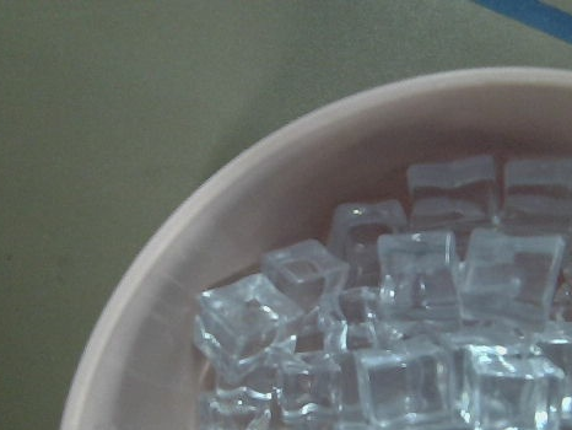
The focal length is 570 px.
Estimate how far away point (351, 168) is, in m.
0.152
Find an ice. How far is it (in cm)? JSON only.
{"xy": [510, 270], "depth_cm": 15.7}
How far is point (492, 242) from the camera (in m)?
0.157
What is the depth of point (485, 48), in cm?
21.7
